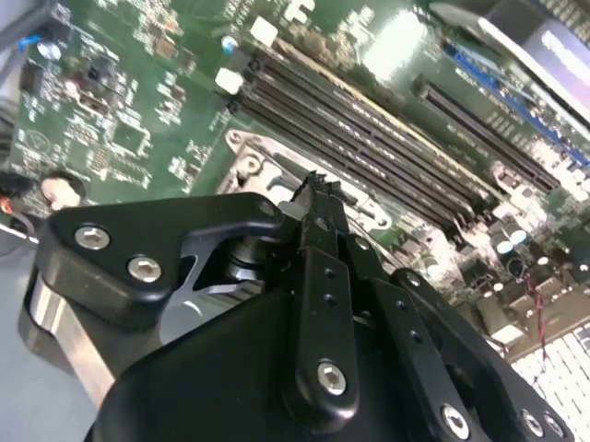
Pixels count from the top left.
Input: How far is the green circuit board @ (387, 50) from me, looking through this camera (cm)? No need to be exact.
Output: 15 centimetres, roughly.
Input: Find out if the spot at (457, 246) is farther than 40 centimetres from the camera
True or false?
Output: False.
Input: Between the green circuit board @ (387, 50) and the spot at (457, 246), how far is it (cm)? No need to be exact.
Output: Best guess: 11 centimetres.
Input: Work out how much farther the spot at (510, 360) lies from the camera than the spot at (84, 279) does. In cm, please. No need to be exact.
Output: That's about 16 centimetres.
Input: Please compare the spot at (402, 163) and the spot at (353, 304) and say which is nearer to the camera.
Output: The spot at (353, 304).
